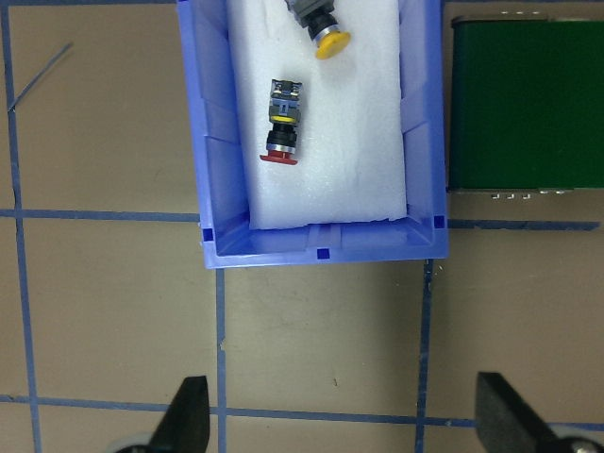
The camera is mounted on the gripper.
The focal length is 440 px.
Question: In the wrist cam view, is the yellow cap seen at (x=334, y=42) up or down from where the gripper points, and by how much? (Unit: mm) No need to be exact. Leave out the unit. Count up as positive.
Answer: +206

Question: How far does the arm still need to advance before the fingertips are even with the yellow cap seen at (x=334, y=42)? (Unit: mm) No need to be exact. Leave out the unit.
Answer: 279

